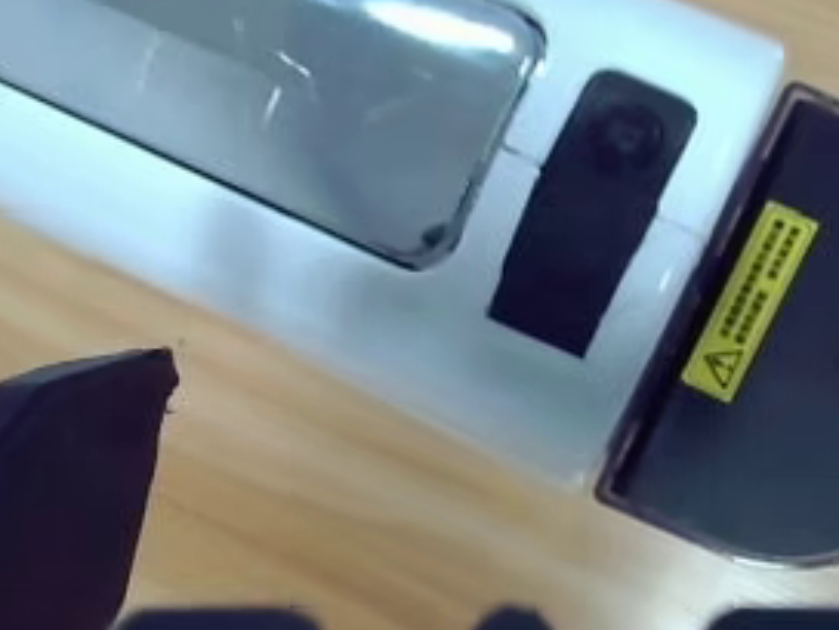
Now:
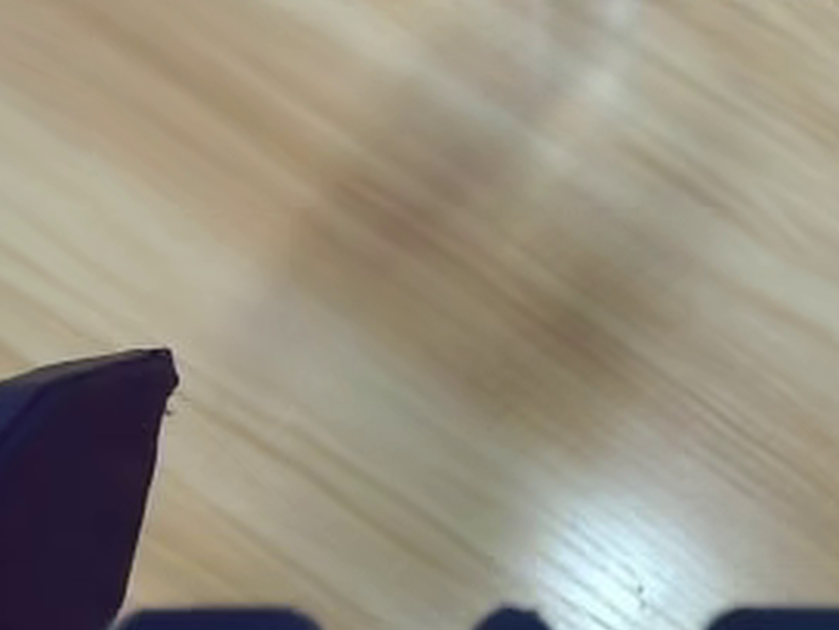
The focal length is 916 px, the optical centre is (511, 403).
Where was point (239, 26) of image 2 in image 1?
[406, 554]
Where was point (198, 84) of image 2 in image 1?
[383, 605]
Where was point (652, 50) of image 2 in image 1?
hidden
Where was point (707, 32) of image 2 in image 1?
hidden
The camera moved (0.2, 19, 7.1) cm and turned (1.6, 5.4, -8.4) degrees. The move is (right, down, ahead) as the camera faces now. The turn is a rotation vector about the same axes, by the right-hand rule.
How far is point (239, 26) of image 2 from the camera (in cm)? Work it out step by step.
Match in image 1: (406, 554)
Lens distortion: small
Corrected for the turn = (406, 554) rotated by (-1.6, -5.4, 8.4) degrees = (293, 559)
Shift in y = 559 - 26 = 533 px
Pixels from centre = 559 - 403 = 156 px
Depth = (focal length * move down - pixels from centre * move ahead) / shift = (916 * 19 - 156 * 7.1) / 533 = (17404 - 1107.6) / 533 = 16296.4 / 533 = 30.6 cm
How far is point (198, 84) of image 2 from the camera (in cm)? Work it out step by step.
Match in image 1: (383, 605)
Lens distortion: small
Corrected for the turn = (383, 605) rotated by (-1.6, -5.4, 8.4) degrees = (262, 608)
Shift in y = 608 - 84 = 524 px
Pixels from centre = 608 - 403 = 205 px
Depth = (focal length * move down - pixels from centre * move ahead) / shift = (916 * 19 - 205 * 7.1) / 524 = (17404 - 1455.5) / 524 = 15948.5 / 524 = 30.4 cm
